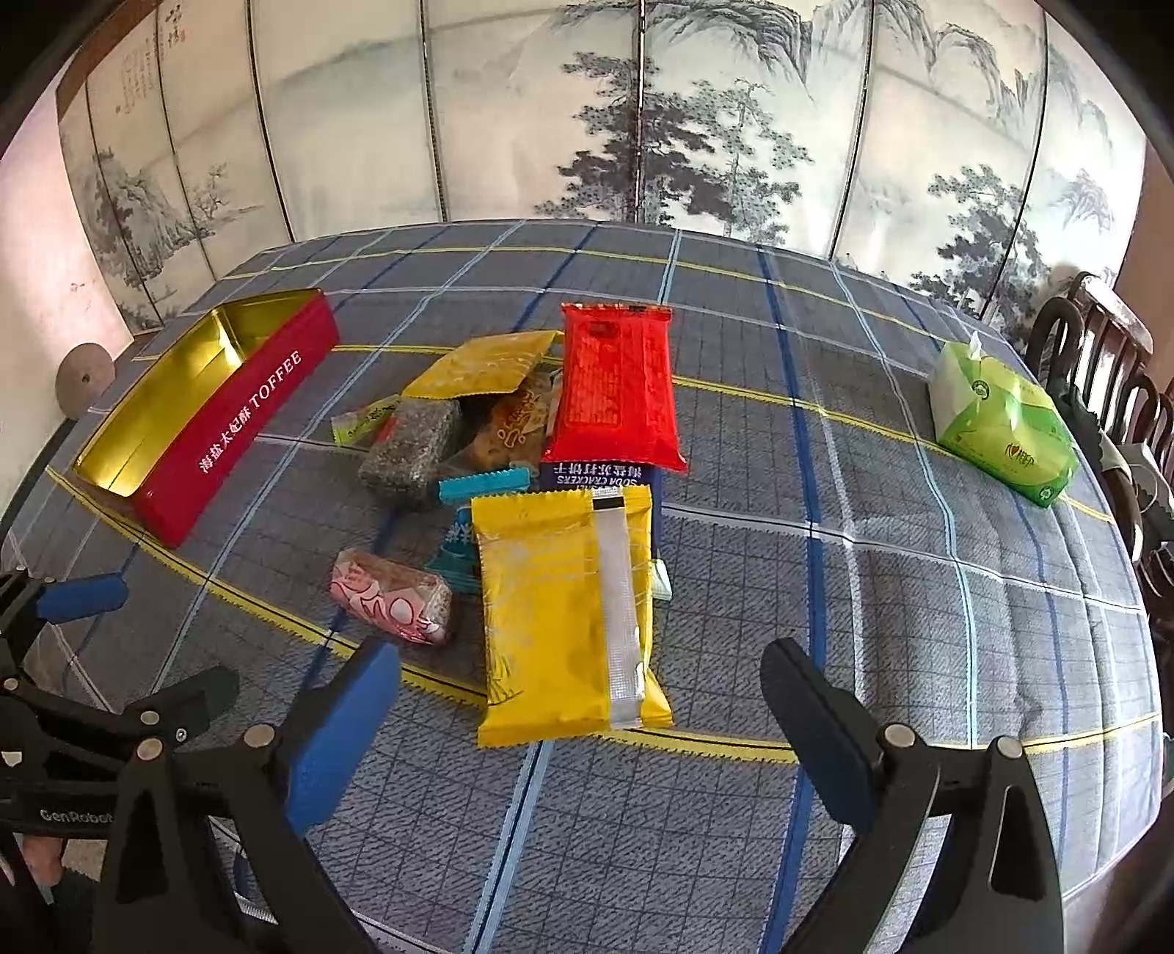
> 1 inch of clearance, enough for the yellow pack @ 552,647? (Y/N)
N.
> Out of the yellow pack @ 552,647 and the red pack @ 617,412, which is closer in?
yellow pack
